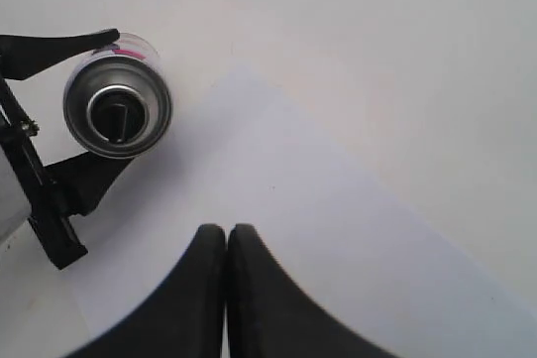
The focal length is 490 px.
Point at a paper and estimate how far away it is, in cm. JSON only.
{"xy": [247, 159], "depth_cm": 37.7}
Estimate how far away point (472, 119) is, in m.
0.308
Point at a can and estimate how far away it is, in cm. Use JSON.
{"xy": [117, 96], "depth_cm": 25.3}
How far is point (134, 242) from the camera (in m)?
0.393
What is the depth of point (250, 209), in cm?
35.4
